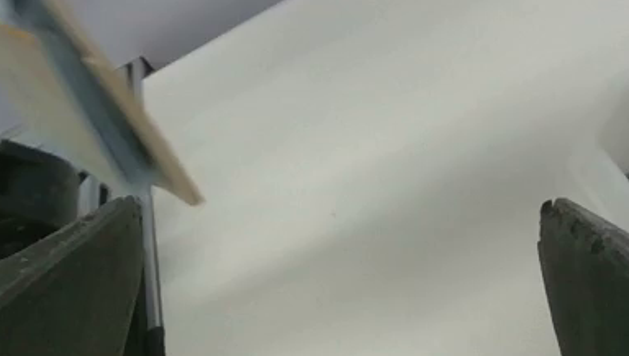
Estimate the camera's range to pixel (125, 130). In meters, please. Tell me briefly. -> Around 0.196 meters.
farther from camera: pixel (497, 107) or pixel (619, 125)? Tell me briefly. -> Pixel (497, 107), I'd say.
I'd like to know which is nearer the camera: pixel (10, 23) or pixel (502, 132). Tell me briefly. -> Pixel (10, 23) is nearer the lens.
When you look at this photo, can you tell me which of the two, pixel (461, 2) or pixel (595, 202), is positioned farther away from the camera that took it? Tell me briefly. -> Pixel (461, 2) sits farther back.
